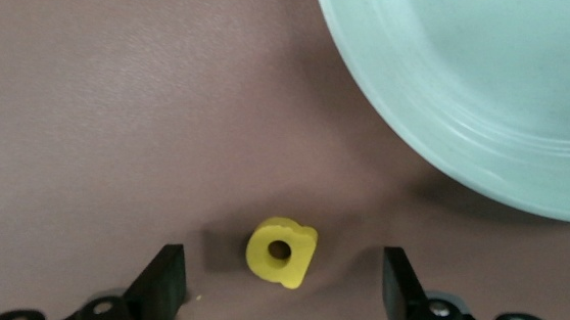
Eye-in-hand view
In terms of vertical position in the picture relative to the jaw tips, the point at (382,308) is further down.
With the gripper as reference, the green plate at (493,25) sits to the right.
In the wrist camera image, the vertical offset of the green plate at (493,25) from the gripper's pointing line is 9.4 centimetres up.
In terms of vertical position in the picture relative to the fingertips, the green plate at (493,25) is further up.
